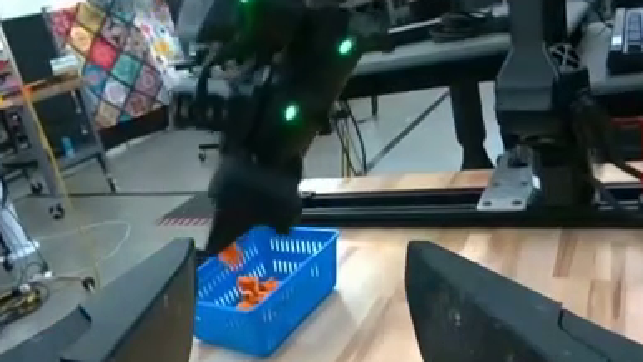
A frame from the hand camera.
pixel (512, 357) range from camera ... 2.9 inches.
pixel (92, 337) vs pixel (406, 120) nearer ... Pixel (92, 337).
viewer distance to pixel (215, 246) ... 17.4 inches.
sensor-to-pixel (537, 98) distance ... 21.0 inches.
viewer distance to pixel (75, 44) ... 204.5 inches.
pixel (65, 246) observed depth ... 133.2 inches.
